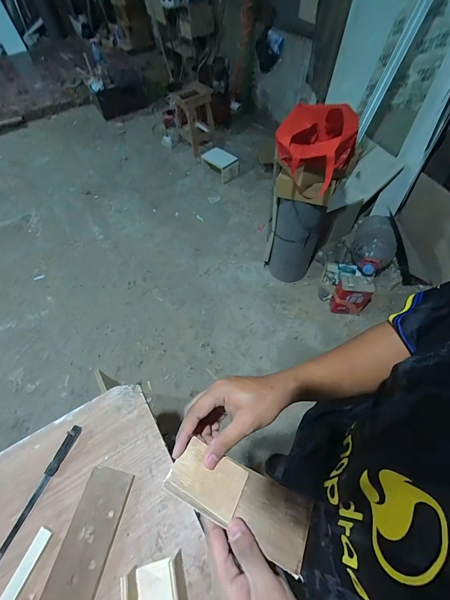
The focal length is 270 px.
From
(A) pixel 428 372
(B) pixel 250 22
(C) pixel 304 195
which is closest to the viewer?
(A) pixel 428 372

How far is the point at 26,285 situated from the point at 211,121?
1.974 m

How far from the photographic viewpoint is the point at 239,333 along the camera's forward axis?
158.1 cm

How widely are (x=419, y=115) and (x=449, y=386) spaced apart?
2.111m

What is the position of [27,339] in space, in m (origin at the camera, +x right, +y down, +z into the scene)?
(-1.171, 0.234, 1.604)

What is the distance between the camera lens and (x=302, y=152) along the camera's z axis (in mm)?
978

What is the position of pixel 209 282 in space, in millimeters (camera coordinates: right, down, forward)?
(-100, -113, 1736)

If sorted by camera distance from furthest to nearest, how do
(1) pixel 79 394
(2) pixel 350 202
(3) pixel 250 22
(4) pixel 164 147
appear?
(4) pixel 164 147, (3) pixel 250 22, (2) pixel 350 202, (1) pixel 79 394

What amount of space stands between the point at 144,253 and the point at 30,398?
1.077 m

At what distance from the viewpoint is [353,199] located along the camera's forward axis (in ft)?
5.595

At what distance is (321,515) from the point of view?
0.349 metres

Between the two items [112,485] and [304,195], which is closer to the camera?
[112,485]

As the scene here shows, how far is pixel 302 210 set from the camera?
50.87 inches

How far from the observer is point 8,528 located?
566 mm

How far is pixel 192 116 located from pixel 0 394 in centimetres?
249.8

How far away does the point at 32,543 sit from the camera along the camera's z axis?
556 mm

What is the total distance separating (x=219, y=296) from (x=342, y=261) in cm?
85.7

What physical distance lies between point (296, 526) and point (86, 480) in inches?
21.03

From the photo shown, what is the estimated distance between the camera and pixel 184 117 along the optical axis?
2.367 m

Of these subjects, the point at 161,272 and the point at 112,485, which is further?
the point at 161,272

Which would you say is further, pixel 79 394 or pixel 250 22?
pixel 250 22

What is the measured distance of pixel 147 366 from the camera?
4.969 ft

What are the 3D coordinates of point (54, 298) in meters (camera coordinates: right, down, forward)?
(-1.110, -0.008, 1.763)
